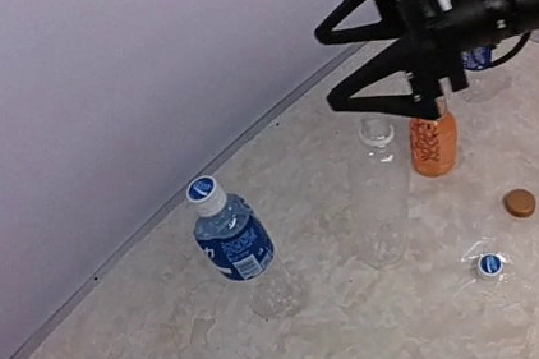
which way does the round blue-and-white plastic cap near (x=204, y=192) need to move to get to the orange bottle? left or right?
right
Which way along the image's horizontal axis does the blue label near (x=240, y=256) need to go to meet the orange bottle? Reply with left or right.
right
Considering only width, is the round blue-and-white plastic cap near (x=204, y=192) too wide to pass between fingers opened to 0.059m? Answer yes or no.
no
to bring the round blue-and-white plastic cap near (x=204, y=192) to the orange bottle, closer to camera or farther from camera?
farther
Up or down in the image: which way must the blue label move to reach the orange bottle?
up
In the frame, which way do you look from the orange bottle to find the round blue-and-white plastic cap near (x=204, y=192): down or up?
down
